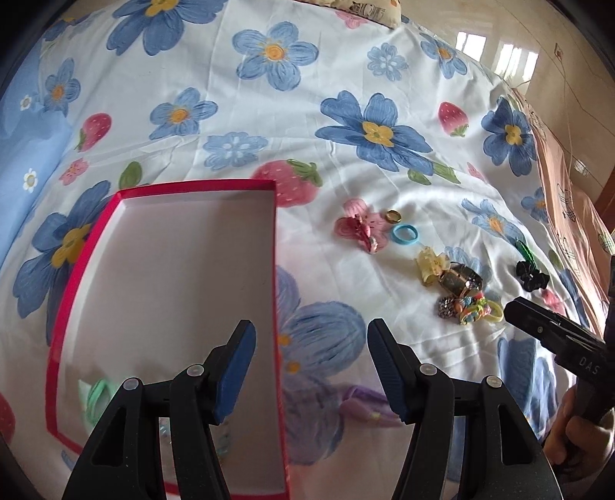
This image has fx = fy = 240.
**Please tell me whether the white floral sheet at (384, 77) or the surface at (417, 199) is farther from the camera.**
The white floral sheet at (384, 77)

**Please tell me whether the surface at (221, 453) or the surface at (255, 292) is farther from the camera.**
The surface at (255, 292)

**Please tell me whether the surface at (400, 442) or the surface at (292, 280) is farther from the camera.**
The surface at (292, 280)

**Please tell me whether the surface at (283, 199) or the surface at (322, 463) is farther from the camera.**
The surface at (283, 199)

**How far would I have to move to get from the surface at (255, 292) to the white floral sheet at (384, 77) in a straight line (centimeters)?**
56.9 cm

**Distance of the surface at (221, 453) relative to the surface at (417, 199) (centimeters)?**
40.1 cm

